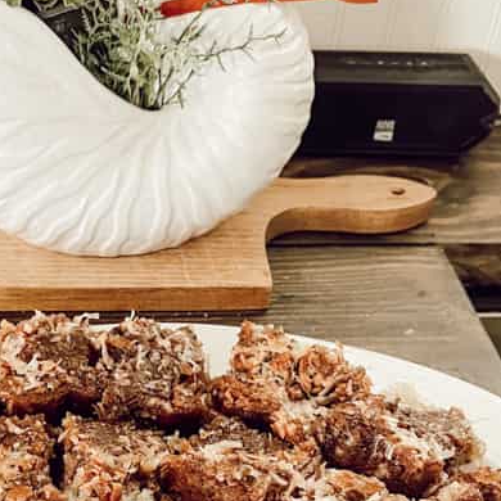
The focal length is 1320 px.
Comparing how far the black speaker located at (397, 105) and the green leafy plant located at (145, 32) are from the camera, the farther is the black speaker.
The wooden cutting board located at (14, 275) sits 87.7 centimeters from the camera.
